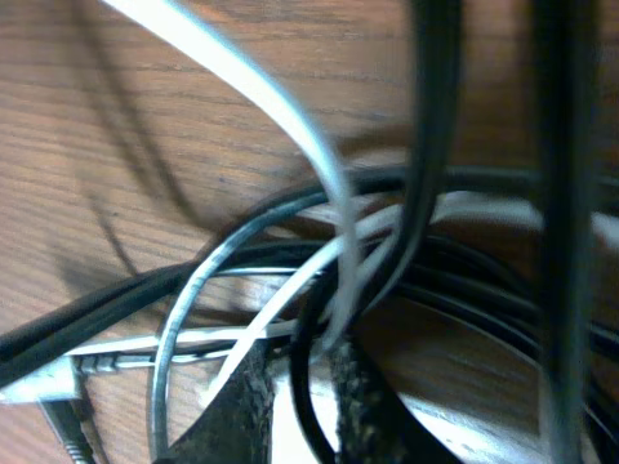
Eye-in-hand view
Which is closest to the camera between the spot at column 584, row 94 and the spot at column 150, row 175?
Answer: spot at column 584, row 94
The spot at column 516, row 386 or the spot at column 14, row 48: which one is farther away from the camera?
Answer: spot at column 14, row 48
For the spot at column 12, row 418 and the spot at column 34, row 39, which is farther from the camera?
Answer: spot at column 12, row 418
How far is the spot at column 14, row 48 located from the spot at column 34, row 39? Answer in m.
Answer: 0.009
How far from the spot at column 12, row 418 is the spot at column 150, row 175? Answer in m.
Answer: 0.122
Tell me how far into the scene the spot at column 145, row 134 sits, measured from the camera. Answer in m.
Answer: 0.107
